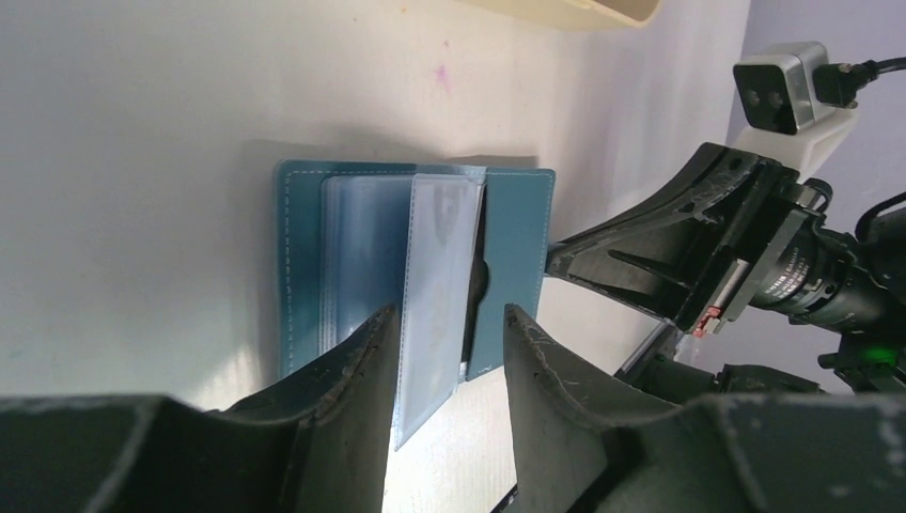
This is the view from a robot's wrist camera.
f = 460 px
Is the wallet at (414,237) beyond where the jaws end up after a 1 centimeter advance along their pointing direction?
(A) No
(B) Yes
B
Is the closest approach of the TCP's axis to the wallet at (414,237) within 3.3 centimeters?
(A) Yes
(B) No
A
